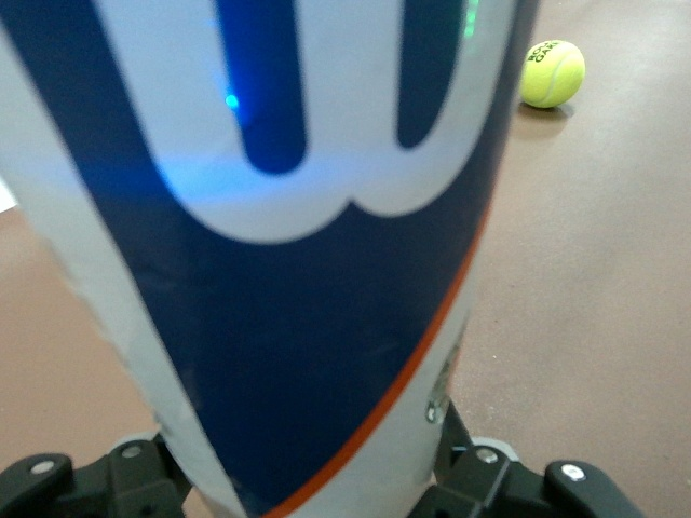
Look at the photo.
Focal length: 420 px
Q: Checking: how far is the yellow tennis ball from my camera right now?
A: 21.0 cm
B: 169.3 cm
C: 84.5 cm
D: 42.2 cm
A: D
